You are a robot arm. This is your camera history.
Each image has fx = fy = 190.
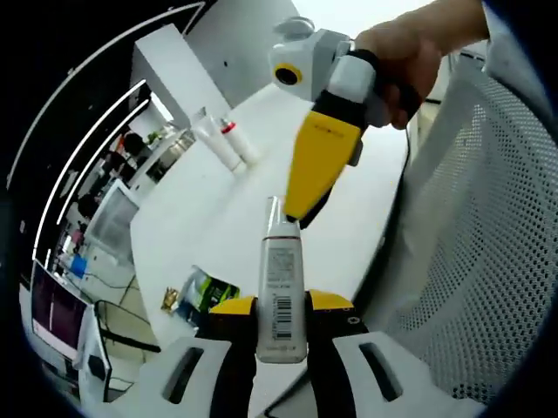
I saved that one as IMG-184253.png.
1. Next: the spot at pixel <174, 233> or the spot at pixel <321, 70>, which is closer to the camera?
The spot at pixel <321, 70>.
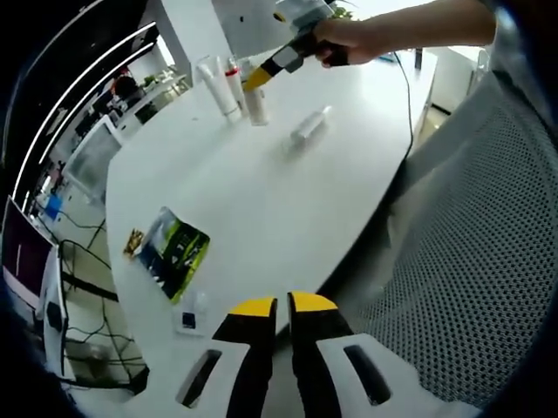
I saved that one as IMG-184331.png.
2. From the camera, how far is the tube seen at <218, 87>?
32.4 centimetres.
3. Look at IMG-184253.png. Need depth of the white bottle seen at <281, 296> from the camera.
9.4 centimetres.
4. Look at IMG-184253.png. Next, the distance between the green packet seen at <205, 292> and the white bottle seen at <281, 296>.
26.6 centimetres.
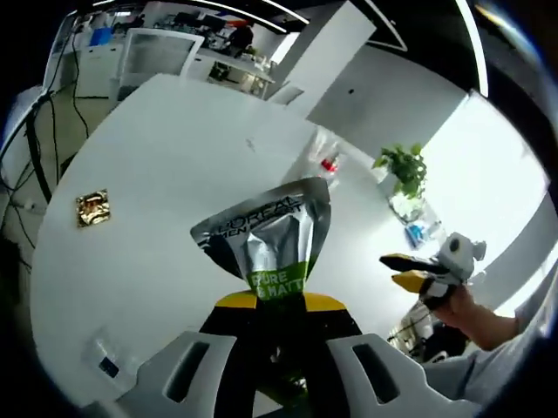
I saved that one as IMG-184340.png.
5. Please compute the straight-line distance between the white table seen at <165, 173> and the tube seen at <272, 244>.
28.6 centimetres.
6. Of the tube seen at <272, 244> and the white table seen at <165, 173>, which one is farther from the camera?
The white table.
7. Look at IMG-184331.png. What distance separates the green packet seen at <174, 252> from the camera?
25.0 centimetres.
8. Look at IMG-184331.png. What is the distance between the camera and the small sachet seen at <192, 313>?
19.7 centimetres.
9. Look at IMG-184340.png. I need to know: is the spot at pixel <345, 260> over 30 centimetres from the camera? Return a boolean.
True
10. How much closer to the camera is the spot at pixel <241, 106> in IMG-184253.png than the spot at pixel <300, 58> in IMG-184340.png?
86.2 centimetres.
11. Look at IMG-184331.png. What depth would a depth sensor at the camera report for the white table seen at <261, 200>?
26.5 centimetres.
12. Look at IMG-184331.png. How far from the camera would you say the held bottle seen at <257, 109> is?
25.4 centimetres.
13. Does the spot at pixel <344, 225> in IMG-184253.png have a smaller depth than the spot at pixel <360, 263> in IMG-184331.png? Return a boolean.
False
